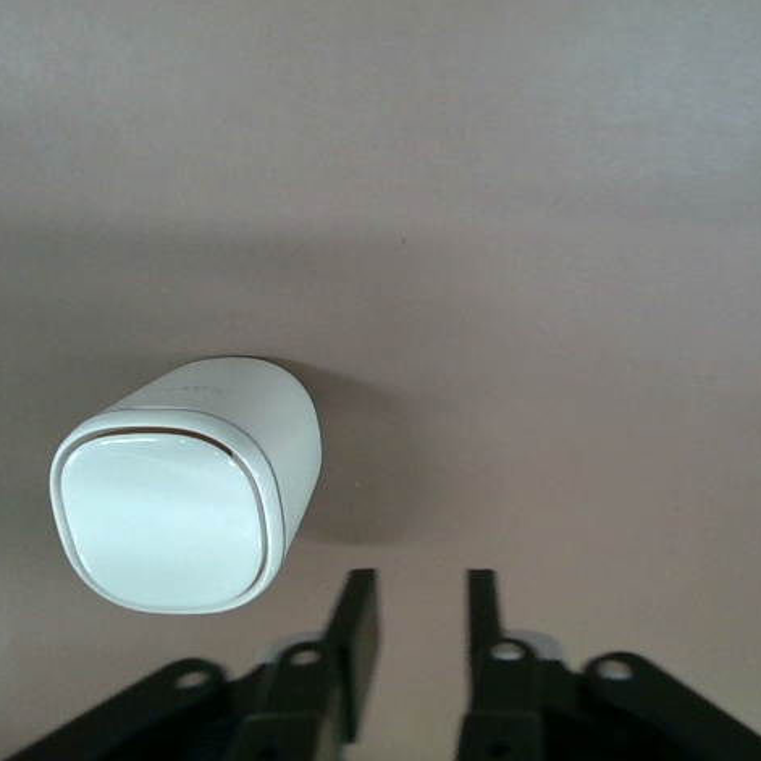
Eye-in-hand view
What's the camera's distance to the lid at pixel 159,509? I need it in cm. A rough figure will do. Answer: About 35 centimetres.
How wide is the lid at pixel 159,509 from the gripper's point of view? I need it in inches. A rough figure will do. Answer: About 5 inches.
